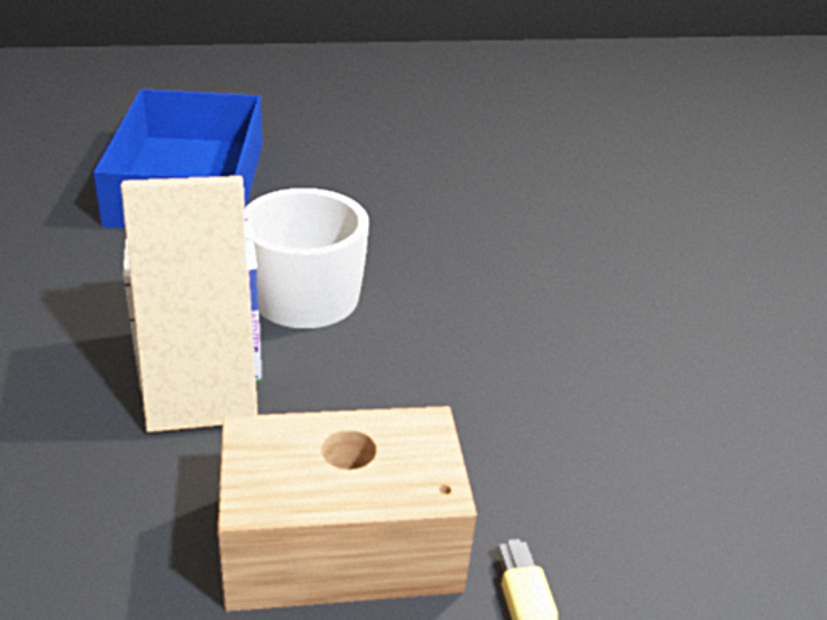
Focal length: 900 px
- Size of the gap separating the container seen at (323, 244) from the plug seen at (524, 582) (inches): 7.1
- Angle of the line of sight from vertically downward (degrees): 54
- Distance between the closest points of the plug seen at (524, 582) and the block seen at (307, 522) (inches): 0.6
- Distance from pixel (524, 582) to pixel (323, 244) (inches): 10.1
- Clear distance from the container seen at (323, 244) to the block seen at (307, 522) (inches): 4.7
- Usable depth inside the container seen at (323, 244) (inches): 2.0
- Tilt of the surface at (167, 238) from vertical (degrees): 19
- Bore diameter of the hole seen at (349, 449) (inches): 0.9
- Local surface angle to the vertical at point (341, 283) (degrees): 4
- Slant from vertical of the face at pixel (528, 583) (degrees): 90
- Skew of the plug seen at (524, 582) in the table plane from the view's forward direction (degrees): 13
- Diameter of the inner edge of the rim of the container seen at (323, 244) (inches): 2.4
